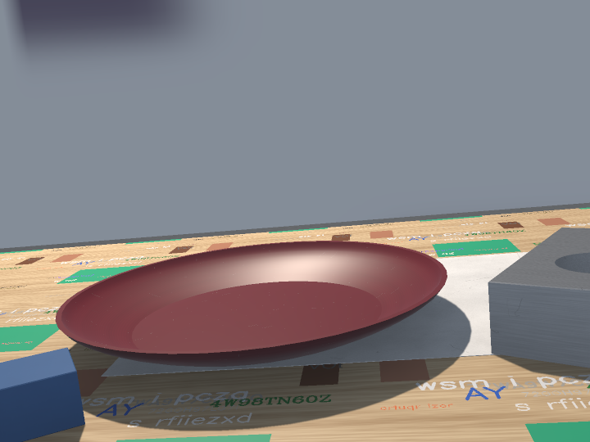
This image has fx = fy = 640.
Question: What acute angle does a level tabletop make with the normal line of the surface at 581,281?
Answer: about 90 deg

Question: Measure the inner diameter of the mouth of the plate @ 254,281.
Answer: about 8.9 inches

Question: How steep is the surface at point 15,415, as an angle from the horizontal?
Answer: about 90 deg

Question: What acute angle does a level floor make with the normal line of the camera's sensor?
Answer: about 10 deg

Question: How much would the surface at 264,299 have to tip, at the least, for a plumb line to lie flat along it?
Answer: about 90 deg

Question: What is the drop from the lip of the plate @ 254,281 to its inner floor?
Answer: about 0.8 inches

